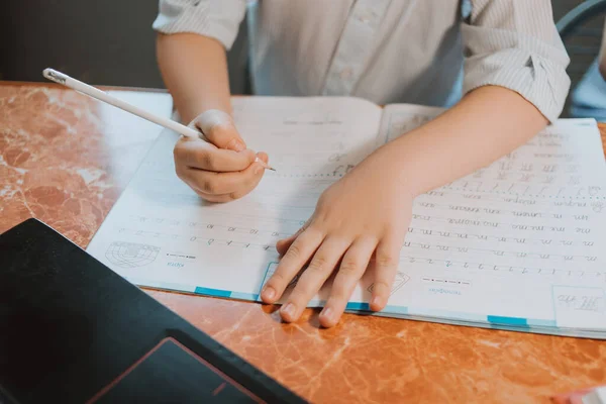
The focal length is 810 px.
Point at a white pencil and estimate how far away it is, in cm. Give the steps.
Pixel: (127, 107)
Edge pixels: (42, 73), (275, 170)
Apparent span = √((275 - 42)² + (170 - 73)²) = 252 px
Actual span ≈ 17.0 cm
Distance from the camera = focal length · actual span / apparent span = 810 · 17.0 / 252 = 54.6 cm
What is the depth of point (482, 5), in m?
0.676
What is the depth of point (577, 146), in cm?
63.3
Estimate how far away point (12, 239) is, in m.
0.539
